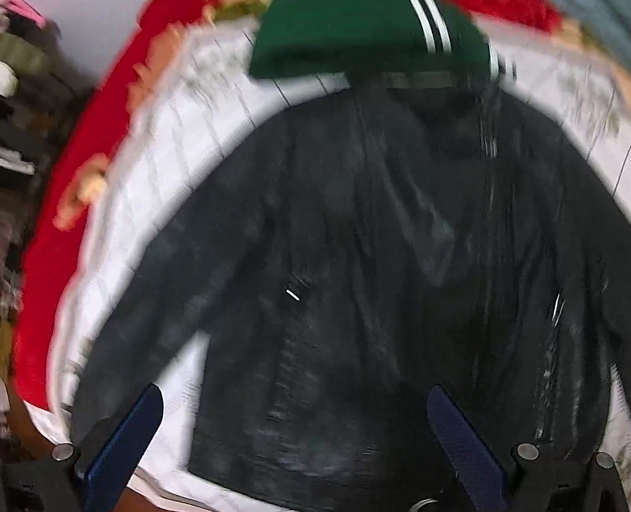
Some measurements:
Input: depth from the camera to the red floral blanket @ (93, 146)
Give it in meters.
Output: About 0.481 m.
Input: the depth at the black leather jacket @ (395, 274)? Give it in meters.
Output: About 0.282 m.
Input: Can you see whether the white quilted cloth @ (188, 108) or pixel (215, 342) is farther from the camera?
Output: The white quilted cloth @ (188, 108).
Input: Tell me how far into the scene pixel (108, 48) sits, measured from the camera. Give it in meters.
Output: About 1.037 m.
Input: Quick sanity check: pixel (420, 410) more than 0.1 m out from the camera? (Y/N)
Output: Y.
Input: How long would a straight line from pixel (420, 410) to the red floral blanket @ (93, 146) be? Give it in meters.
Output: About 0.669 m.
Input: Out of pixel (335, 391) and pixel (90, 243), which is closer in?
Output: Pixel (335, 391).
